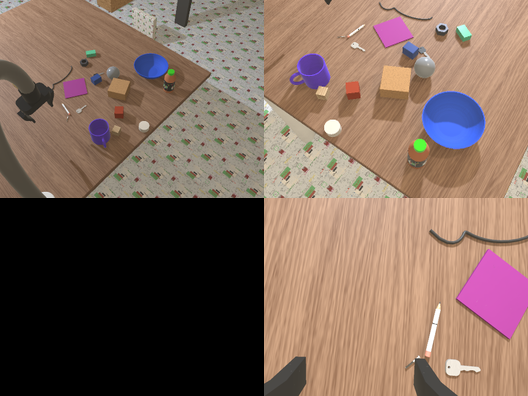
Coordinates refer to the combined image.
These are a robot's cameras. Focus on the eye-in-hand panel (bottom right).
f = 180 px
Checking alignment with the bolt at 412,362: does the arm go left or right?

Going by the photo, right.

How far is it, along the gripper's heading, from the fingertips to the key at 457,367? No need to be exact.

5 inches.

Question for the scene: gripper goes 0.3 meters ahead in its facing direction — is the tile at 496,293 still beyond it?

No.

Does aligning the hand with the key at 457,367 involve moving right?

Yes.

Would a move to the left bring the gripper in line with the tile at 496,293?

No.

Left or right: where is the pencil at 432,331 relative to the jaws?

Should be right.

